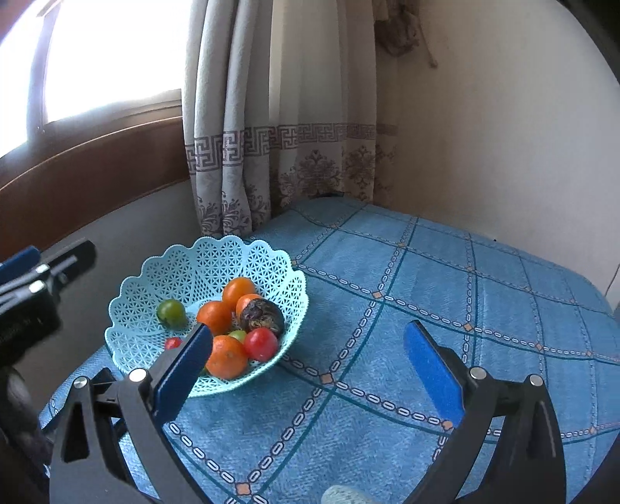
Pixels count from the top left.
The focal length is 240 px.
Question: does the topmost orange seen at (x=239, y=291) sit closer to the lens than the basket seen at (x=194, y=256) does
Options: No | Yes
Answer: Yes

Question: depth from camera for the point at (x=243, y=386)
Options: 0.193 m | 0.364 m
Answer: 0.193 m

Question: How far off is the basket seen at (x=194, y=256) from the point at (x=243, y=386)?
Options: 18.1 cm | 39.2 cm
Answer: 18.1 cm

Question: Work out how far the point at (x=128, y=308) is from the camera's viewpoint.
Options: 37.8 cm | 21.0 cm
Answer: 21.0 cm

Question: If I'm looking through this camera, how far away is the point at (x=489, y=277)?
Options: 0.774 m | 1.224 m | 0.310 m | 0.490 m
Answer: 0.310 m

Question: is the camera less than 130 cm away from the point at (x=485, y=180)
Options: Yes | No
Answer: Yes

